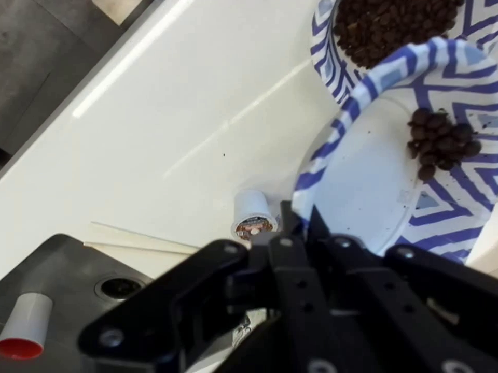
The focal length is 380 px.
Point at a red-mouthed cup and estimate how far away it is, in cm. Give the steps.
Location: (28, 316)
Endpoints: (9, 318), (46, 336)
Apparent span = √((46 - 9)² + (336 - 318)²) = 41 px
Physical span ≈ 8.3 cm
Distance = focal length × physical span / apparent span = 380 × 8.3 / 41 = 76.9 cm
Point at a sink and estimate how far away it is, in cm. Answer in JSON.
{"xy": [63, 269], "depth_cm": 78.5}
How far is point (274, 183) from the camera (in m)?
0.426
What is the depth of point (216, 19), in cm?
30.7
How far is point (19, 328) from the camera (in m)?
0.762
